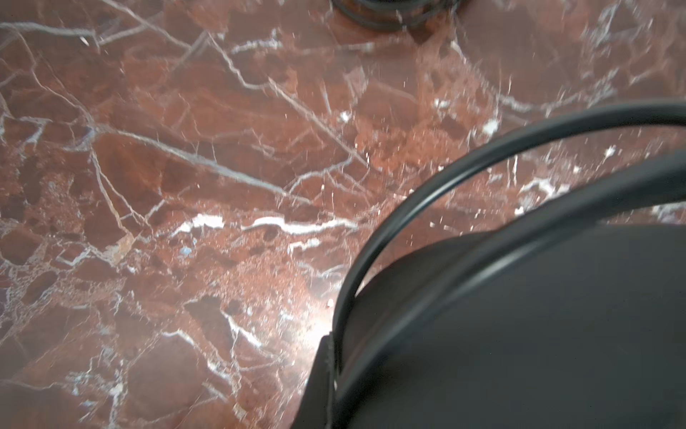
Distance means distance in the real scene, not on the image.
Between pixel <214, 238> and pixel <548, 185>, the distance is 39.2 cm.
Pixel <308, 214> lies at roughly 26.6 cm from the camera.
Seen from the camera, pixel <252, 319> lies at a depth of 26.0 cm.
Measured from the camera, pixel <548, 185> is 29.0 cm away.
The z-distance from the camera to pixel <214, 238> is 25.8 cm.
